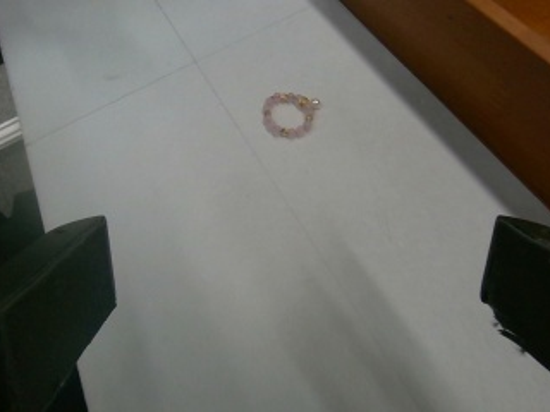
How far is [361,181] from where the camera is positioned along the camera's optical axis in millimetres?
169

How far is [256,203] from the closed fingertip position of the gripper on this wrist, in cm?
6.0

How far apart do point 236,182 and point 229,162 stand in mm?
12

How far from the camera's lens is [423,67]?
0.184 metres

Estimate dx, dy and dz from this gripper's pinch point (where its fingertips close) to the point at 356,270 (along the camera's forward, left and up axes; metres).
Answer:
(0.040, -0.028, -0.020)

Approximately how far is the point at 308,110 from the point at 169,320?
11.9 centimetres

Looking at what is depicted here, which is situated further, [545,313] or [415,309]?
[415,309]

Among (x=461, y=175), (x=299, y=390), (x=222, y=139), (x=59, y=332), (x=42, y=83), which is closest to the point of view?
(x=59, y=332)

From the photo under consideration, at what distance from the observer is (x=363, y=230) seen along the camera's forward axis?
0.159 m

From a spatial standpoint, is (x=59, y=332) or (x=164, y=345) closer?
(x=59, y=332)

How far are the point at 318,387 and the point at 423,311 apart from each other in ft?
0.158

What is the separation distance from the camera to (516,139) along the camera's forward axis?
0.153 m

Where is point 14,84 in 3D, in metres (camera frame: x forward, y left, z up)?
(0.224, 0.161, 0.075)

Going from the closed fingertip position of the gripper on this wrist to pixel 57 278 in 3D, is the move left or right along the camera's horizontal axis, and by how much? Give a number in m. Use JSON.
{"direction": "left", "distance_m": 0.044}

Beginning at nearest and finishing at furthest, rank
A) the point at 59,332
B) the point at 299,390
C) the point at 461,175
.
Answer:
the point at 59,332, the point at 299,390, the point at 461,175

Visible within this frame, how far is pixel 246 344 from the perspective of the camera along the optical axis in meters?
0.145

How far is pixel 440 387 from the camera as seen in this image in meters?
0.131

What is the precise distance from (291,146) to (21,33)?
20.8cm

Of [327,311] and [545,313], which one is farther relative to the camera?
[327,311]

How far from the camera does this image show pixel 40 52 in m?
0.234

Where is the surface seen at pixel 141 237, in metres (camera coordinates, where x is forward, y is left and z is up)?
(0.170, 0.061, -0.015)

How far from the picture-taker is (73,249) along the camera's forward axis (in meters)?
0.071

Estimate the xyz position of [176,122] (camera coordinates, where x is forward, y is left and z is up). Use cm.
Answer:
(19.7, 5.3, 4.4)

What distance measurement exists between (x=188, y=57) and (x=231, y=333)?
0.517 ft

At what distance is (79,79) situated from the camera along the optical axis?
0.219m

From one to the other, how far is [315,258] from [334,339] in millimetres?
33

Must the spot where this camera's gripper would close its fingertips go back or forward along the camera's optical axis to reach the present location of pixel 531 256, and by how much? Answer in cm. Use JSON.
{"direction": "back", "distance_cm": 3.5}
